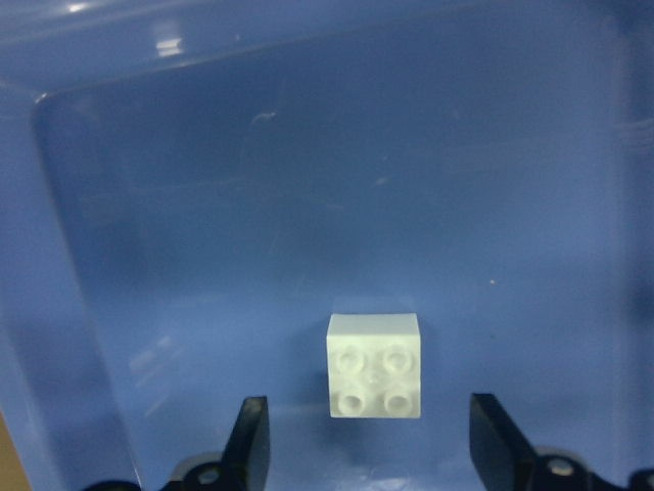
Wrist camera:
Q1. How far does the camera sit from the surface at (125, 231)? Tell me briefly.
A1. From the lens, the surface at (125, 231) is about 0.179 m away.

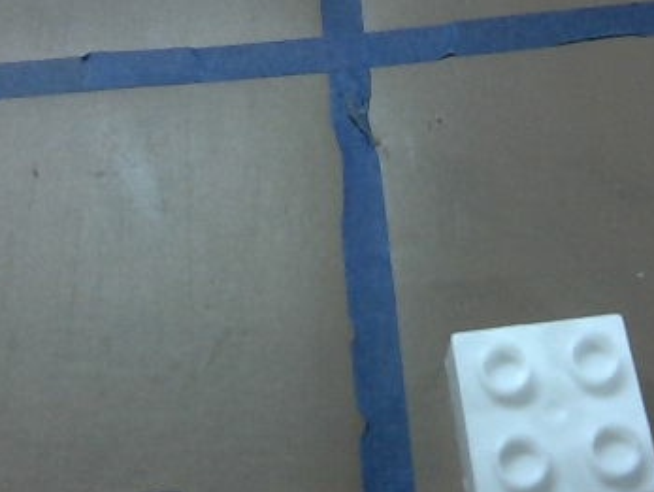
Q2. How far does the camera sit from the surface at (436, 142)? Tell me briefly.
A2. From the lens, the surface at (436, 142) is about 0.195 m away.

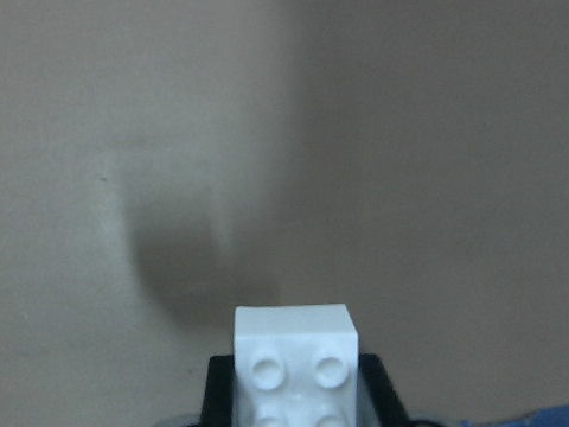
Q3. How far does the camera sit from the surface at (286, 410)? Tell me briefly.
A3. From the lens, the surface at (286, 410) is about 0.140 m away.

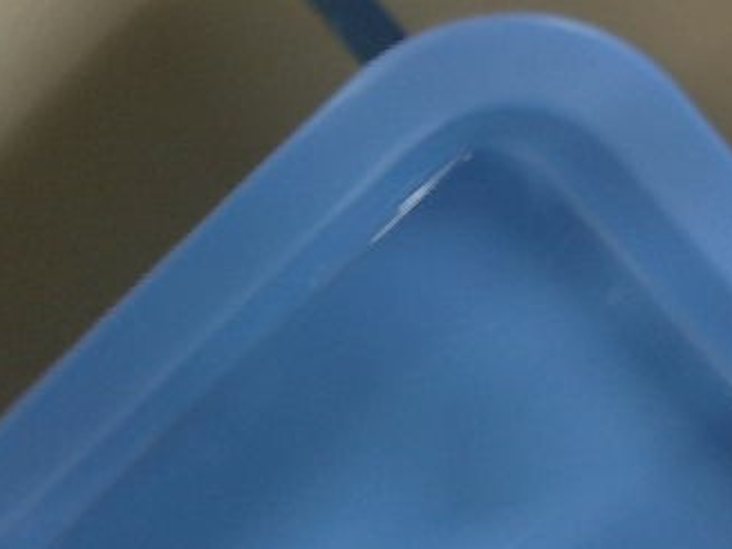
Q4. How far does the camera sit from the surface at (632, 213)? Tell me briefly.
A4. From the lens, the surface at (632, 213) is about 0.180 m away.

